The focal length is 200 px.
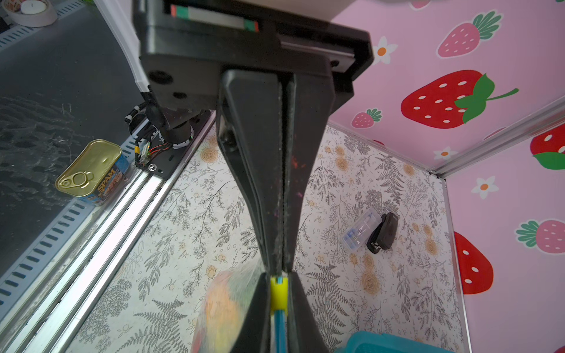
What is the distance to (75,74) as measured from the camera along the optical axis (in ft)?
1.502

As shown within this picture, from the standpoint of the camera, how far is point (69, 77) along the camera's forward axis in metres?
0.451

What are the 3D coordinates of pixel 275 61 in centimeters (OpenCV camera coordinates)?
(-0.2, -3.8, 7.4)

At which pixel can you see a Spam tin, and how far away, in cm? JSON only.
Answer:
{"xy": [91, 171], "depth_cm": 33.8}

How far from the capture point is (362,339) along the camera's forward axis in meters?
0.289

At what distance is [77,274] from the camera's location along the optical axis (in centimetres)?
31.8

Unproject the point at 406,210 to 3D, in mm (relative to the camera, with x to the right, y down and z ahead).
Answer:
(354, 102, 553)

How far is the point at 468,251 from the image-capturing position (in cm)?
53.3

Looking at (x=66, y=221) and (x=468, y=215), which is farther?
(x=468, y=215)

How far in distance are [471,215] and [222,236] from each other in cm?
67.7

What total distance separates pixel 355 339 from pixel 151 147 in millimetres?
491

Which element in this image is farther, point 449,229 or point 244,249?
point 449,229

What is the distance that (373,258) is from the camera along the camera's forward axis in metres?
0.465

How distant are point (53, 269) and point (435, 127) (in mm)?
907

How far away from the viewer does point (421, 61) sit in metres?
0.475

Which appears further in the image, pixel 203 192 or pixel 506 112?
pixel 506 112

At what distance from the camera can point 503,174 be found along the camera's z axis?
1.724 ft

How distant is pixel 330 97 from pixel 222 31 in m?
0.046
